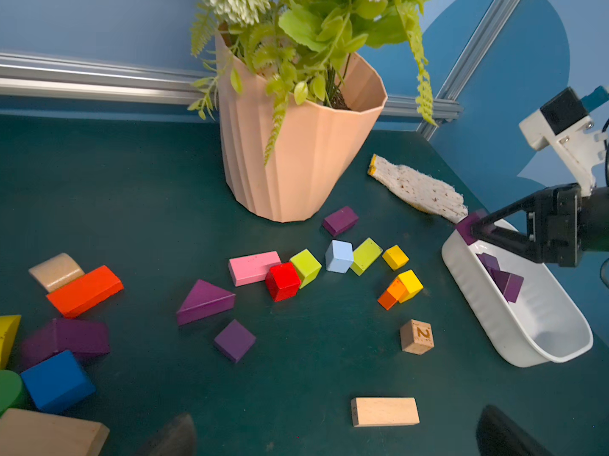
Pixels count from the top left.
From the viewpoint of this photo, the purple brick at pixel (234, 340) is 11.2 in away.
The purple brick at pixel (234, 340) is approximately 1.2 in in width.
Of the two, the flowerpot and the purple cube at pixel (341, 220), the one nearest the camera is the flowerpot.
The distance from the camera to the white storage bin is 19.2 in.
